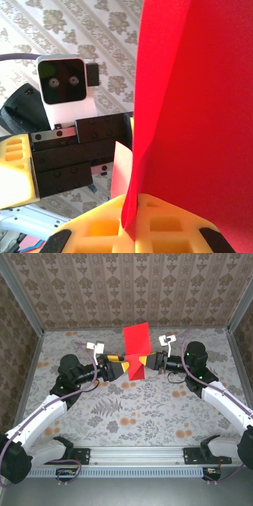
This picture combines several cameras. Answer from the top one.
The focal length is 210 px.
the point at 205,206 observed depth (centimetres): 15
